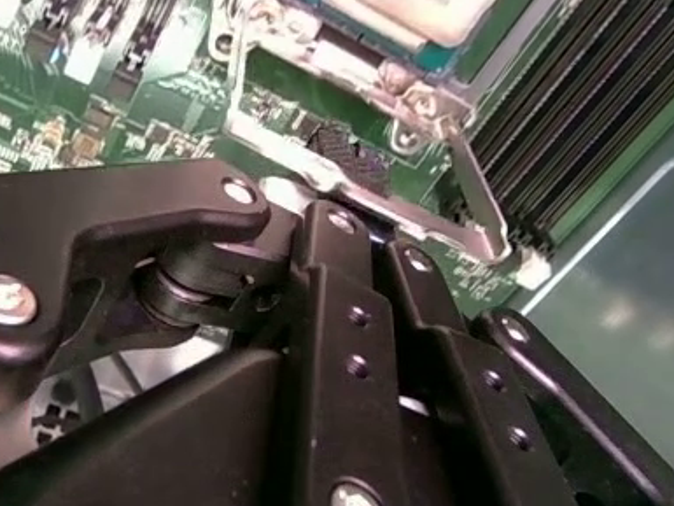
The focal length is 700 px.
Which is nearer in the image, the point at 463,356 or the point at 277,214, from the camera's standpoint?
the point at 463,356

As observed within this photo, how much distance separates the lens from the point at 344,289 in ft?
0.323

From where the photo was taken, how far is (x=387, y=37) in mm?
170

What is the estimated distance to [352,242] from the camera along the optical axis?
0.118 m

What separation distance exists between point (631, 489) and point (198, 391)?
0.204 ft

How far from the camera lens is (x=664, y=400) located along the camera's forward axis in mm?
170

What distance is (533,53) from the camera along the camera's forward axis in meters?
0.181

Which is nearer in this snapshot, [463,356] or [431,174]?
[463,356]

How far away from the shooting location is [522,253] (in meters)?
0.201

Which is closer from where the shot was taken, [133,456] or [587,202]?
[133,456]

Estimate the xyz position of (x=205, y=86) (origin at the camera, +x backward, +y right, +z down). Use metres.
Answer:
(-0.180, -0.035, -0.044)

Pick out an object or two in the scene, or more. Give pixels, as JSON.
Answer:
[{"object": "silvery locking lever", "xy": [477, 179]}, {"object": "cpu cover", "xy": [424, 216]}]

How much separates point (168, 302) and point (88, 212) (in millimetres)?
24

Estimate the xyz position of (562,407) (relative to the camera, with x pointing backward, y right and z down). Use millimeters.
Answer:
(-110, 34, 23)

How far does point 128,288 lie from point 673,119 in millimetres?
158

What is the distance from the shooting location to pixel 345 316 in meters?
0.092

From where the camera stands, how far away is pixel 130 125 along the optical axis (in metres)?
0.185

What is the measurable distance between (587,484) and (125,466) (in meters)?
0.071
